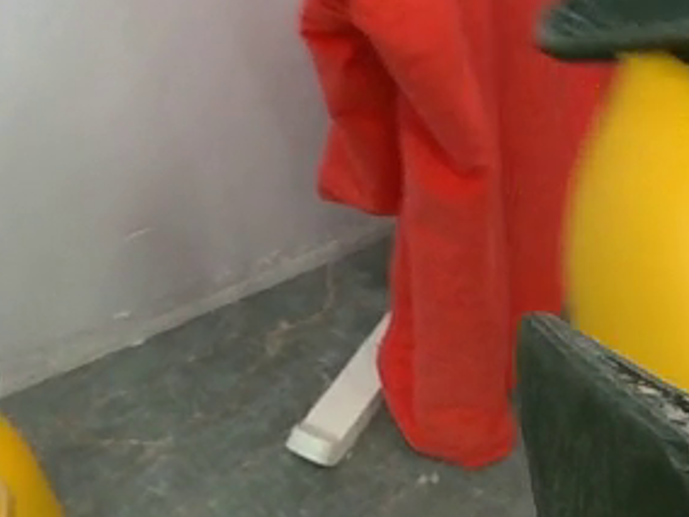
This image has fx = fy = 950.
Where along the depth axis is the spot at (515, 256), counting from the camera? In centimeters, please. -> 55.0
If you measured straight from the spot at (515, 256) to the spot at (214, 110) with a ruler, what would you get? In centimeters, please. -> 22.2
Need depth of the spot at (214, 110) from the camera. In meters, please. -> 0.628
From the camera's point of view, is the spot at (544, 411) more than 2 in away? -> yes
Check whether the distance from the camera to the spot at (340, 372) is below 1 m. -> yes
